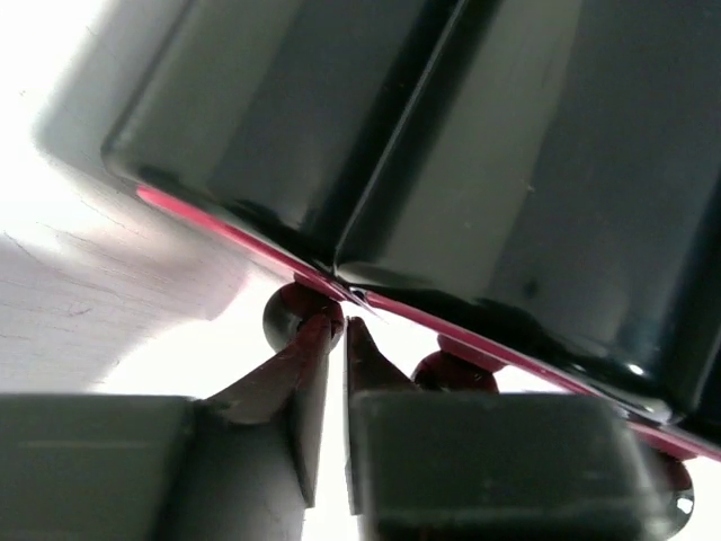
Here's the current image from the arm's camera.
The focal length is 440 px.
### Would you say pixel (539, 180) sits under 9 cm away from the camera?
Yes

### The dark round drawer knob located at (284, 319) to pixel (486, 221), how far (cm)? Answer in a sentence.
The straight-line distance between the dark round drawer knob located at (284, 319) and pixel (486, 221) is 9.9 cm.

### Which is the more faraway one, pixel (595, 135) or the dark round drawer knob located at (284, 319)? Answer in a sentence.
From the camera's viewpoint, the farther of pixel (595, 135) and the dark round drawer knob located at (284, 319) is the dark round drawer knob located at (284, 319).

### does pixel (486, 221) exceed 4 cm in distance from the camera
Yes

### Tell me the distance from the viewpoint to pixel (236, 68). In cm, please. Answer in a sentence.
The distance between the lens and pixel (236, 68) is 8.3 cm.

